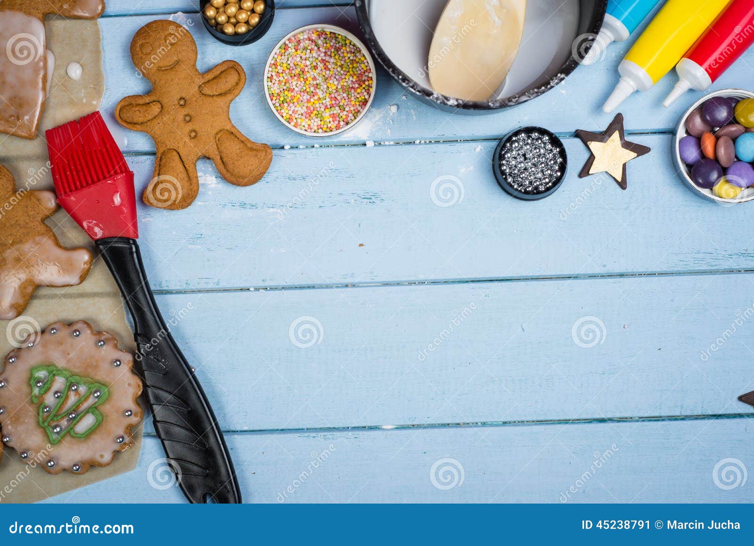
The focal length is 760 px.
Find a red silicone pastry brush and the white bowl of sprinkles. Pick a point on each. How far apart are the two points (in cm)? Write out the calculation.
Red silicone pastry brush: at (158, 350), depth ≈ 39.3 cm
White bowl of sprinkles: at (320, 84), depth ≈ 39.1 cm
Difference in the image plane ≈ 16.0 cm
Depth difference = 39.3 - 39.1 = 0.2 cm
Straight-line distance = √(difference in the image plane² + depth difference²) = √(16.0² + 0.2²) = 16.0 cm
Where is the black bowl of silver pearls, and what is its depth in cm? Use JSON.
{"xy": [530, 163], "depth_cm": 39.0}
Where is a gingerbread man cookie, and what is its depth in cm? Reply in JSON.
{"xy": [188, 117], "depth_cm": 39.3}
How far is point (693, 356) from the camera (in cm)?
40.4
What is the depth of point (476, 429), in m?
0.404
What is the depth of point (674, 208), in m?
0.403
